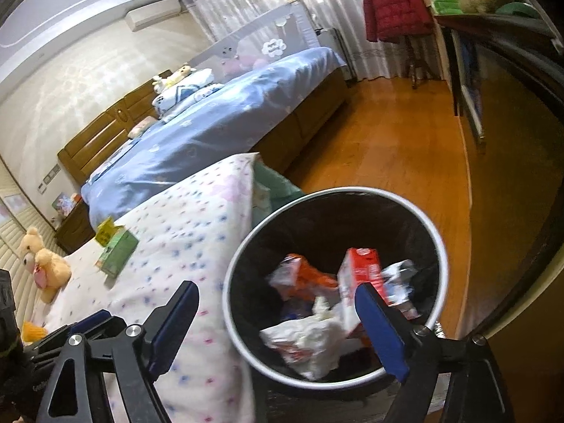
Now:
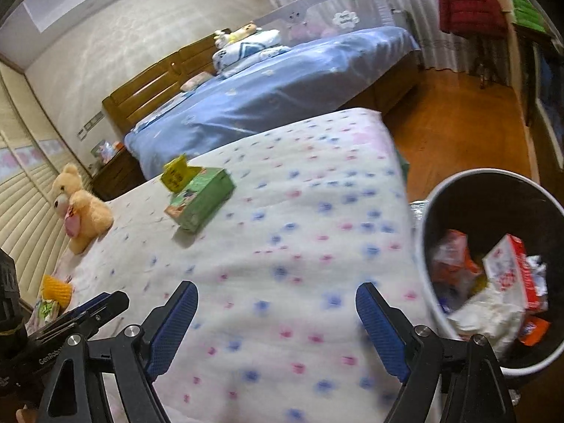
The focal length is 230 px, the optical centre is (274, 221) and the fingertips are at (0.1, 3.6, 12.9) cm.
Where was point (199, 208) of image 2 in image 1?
[115, 260]
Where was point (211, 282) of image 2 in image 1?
[118, 310]
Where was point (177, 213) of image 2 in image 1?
[100, 265]
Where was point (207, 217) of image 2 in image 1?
[122, 265]
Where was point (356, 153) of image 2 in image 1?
[206, 205]
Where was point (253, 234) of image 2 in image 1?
[139, 276]
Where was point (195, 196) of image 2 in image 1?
[111, 252]
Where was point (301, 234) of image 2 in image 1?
[161, 274]
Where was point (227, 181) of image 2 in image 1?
[131, 238]
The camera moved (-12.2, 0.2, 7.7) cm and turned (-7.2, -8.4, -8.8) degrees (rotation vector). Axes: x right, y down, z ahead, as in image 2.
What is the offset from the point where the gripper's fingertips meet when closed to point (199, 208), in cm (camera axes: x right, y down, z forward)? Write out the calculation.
Same point in image 1: (115, 260)
Lens distortion: too large to triangulate
Depth by eye ≈ 24.6 cm
Right of the camera ≈ -8.4 cm
Down from the camera ≈ -1.5 cm
Offset = (right, down, depth) − fingertips = (-8.4, -1.5, 24.6) − (0.1, 3.6, 12.9) = (-8.5, -5.1, 11.7) cm
If I closed now, would that point be between the fingertips? no
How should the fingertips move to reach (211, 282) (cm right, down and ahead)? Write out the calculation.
Same point in image 1: (118, 310)
Lens distortion: too large to triangulate
Depth by eye ≈ 18.6 cm
Right of the camera ≈ -5.4 cm
Down from the camera ≈ 5.2 cm
Offset = (right, down, depth) − fingertips = (-5.4, 5.2, 18.6) − (0.1, 3.6, 12.9) = (-5.5, 1.6, 5.7) cm
If I closed now, would that point be between the fingertips? no
